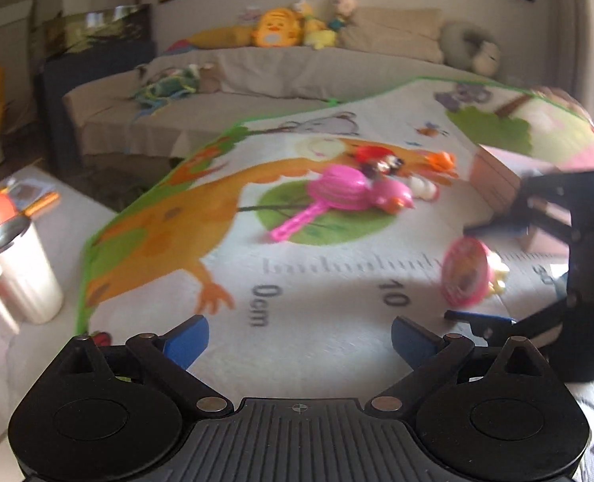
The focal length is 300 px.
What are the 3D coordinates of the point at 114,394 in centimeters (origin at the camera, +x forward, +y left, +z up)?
(5.6, 4.6, -3.8)

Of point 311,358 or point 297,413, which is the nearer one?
point 297,413

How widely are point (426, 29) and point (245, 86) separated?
0.98 meters

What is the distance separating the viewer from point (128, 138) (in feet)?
3.89

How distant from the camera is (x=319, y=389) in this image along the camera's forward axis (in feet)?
0.52

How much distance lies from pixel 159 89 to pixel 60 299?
128.0 cm

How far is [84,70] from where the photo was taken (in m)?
1.38

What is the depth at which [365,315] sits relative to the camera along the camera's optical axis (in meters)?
0.21

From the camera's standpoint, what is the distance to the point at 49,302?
11.52 inches

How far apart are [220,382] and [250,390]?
19mm

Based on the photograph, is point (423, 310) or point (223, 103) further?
point (223, 103)

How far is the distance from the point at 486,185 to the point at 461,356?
396 mm

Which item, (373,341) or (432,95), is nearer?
(373,341)

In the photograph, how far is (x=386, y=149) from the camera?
46.7 centimetres

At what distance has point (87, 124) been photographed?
1350mm

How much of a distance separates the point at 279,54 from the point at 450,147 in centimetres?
109.9

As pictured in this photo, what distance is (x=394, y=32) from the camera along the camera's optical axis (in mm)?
1036

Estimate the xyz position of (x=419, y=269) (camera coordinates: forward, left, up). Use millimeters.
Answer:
(252, -110, -25)

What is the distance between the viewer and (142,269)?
0.27 meters

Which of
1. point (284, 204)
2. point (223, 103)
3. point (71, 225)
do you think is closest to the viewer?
point (284, 204)

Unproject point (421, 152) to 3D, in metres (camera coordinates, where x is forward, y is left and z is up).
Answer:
(0.525, -0.241, 0.172)

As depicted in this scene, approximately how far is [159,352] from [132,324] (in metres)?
0.16

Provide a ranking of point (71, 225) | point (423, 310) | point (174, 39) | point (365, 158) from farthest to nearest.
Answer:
point (174, 39), point (71, 225), point (365, 158), point (423, 310)
